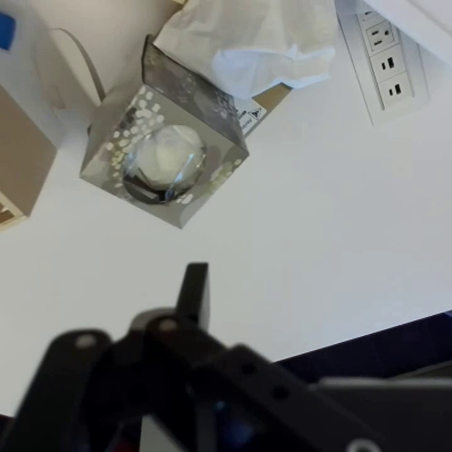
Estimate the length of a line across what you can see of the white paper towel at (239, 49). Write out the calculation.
True span ≈ 18.0 cm
Edge pixels: (161, 49), (333, 49)
Span in the image = 333 − 161 = 172 px
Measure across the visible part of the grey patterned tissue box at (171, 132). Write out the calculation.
True span ≈ 14.6 cm
Edge pixels: (124, 199), (208, 81)
Span in the image = √((208 − 124)² + (199 − 81)²) = 145 px
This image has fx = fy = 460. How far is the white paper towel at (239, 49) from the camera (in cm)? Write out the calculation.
Distance from the camera = focal length × true span ÷ span in the image = 460 × 18.0 ÷ 172 = 48.1 cm
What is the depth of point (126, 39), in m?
0.51
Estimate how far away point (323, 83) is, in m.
0.57
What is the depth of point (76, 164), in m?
0.61
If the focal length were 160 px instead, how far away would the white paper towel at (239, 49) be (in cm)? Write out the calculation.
Distance from the camera = focal length × true span ÷ span in the image = 160 × 18.0 ÷ 172 = 16.7 cm
